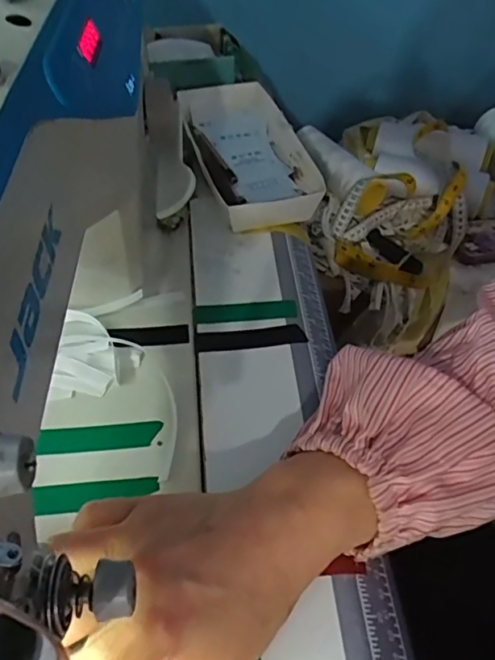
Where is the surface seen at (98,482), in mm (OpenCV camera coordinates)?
(-88, 90, 313)

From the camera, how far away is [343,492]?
0.258 m

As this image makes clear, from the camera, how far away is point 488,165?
2.509 feet

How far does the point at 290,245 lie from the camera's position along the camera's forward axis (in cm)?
45.6

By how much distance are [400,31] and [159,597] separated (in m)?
0.695

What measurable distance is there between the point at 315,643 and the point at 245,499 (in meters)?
0.078

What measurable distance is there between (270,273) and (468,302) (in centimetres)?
38.9

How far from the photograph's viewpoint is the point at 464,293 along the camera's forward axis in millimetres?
687

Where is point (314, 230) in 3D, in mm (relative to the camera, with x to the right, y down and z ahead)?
(89, -134, 710)

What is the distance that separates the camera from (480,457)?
26.5 centimetres

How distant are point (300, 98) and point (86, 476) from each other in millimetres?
881

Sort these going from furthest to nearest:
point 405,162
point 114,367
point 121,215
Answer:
point 405,162 → point 114,367 → point 121,215

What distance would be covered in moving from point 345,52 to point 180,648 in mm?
825

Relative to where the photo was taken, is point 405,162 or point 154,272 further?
point 405,162

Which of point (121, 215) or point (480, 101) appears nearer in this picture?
point (121, 215)

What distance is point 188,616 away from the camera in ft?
0.740

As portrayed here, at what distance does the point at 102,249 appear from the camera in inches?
13.55

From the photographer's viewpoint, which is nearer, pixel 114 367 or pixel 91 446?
pixel 91 446

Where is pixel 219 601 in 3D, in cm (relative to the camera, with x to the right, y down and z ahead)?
(-1.2, 11.9, 23.1)

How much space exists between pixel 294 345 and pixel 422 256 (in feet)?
1.150

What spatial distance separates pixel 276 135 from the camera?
1.707ft

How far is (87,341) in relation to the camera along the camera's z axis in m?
0.372

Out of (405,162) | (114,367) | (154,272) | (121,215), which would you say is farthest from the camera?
(405,162)
